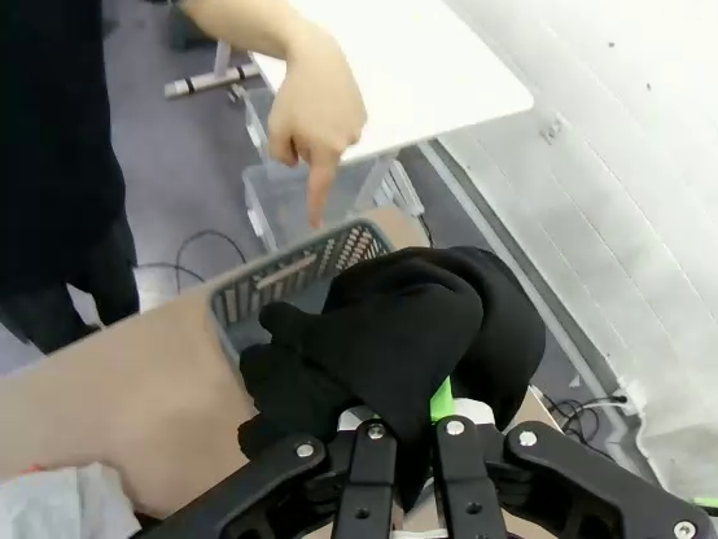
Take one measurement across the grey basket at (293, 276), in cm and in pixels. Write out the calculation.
Real span ≈ 22.8 cm
Opposite edges: (220, 328), (381, 230)
Span in the image = √((381 - 220)² + (328 - 230)²) = 188 px
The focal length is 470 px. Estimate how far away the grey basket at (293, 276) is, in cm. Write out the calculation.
Depth = focal length × real span / span in the image = 470 × 22.8 / 188 = 57.0 cm
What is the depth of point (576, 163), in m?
1.58
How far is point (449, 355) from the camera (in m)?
0.13
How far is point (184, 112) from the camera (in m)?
1.72
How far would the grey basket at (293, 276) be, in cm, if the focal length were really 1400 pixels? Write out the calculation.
Depth = focal length × real span / span in the image = 1400 × 22.8 / 188 = 169.8 cm
